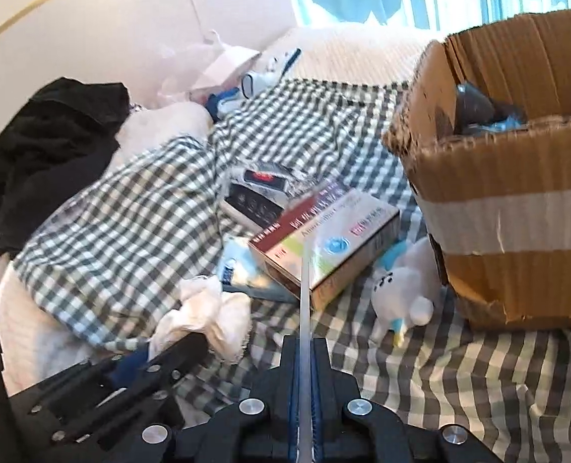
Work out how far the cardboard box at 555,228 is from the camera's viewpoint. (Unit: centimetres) 8.5 centimetres
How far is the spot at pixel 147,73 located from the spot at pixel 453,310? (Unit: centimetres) 85.5 centimetres
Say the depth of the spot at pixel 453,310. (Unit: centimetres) 19.3 centimetres
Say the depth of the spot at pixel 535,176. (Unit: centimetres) 7.9 centimetres
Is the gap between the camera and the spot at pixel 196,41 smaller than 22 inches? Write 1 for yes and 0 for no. 0
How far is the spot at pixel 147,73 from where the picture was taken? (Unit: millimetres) 700 millimetres
